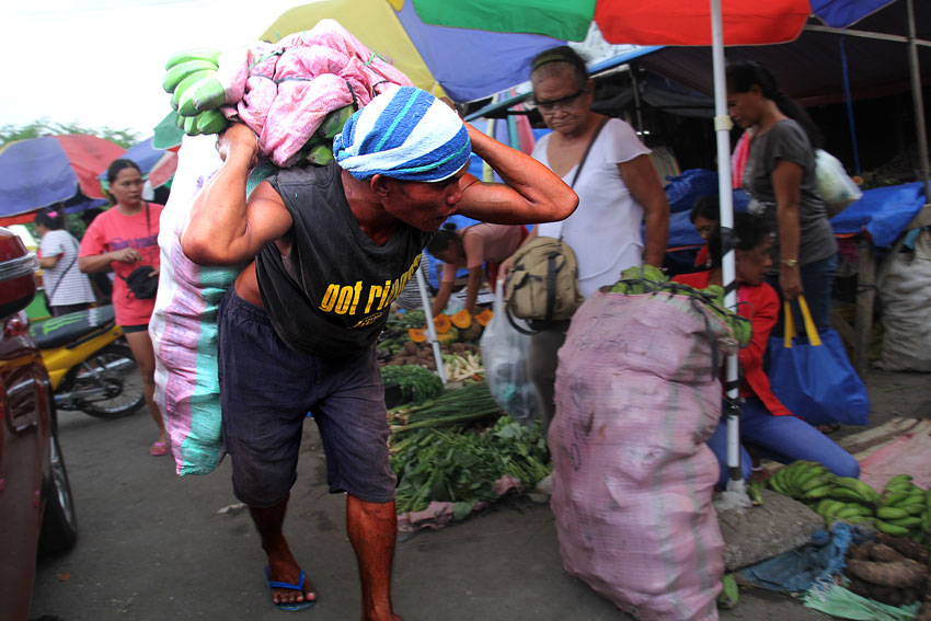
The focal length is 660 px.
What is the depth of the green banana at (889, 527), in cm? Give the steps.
Opposite edges: (873, 526), (911, 527)
Actual size ~ 14.5 cm
Apparent size = sqrt((911 - 873)**2 + (527 - 526)**2) = 38 px
Depth = focal length * actual size / apparent size = 660 * 14.5 / 38 = 251.8 cm
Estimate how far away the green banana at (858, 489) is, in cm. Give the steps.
Opposite edges: (833, 486), (879, 496)
Actual size ~ 19.6 cm
Apparent size = sqrt((879 - 833)**2 + (496 - 486)**2) = 47 px
Depth = focal length * actual size / apparent size = 660 * 19.6 / 47 = 275.2 cm
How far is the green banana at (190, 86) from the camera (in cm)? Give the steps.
Opposite edges: (209, 69), (173, 108)
Actual size ~ 14.7 cm
Apparent size = sqrt((209 - 173)**2 + (108 - 69)**2) = 53 px
Depth = focal length * actual size / apparent size = 660 * 14.7 / 53 = 183.1 cm
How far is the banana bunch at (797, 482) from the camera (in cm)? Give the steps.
Opposite edges: (774, 471), (828, 492)
Actual size ~ 24.9 cm
Apparent size = sqrt((828 - 774)**2 + (492 - 471)**2) = 58 px
Depth = focal length * actual size / apparent size = 660 * 24.9 / 58 = 283.3 cm
